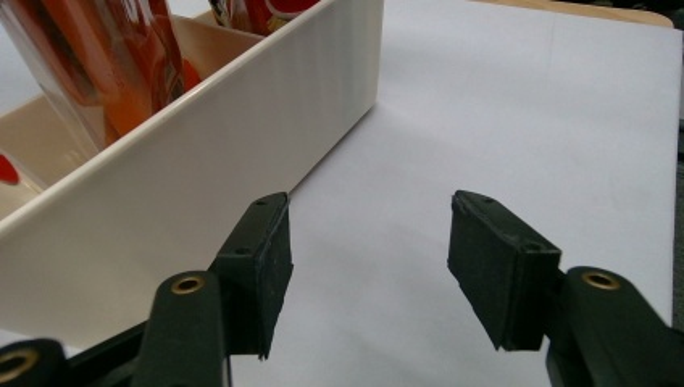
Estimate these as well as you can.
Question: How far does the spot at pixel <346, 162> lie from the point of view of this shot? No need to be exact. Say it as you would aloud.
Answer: Twenty-one centimetres.

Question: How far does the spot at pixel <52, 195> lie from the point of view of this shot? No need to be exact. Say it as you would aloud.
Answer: Nine centimetres.

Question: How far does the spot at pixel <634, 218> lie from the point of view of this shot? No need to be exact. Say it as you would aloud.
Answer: Seventeen centimetres.

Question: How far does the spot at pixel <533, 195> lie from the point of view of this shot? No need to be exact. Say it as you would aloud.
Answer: Nineteen centimetres.

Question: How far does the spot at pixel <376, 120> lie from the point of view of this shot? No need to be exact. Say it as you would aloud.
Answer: Twenty-four centimetres.

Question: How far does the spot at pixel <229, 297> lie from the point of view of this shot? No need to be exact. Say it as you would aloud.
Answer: Seven centimetres.

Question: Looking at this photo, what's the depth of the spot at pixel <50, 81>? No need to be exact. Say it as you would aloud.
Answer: Nine centimetres.

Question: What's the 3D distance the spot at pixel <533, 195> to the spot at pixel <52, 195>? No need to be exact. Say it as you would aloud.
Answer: Twenty centimetres.

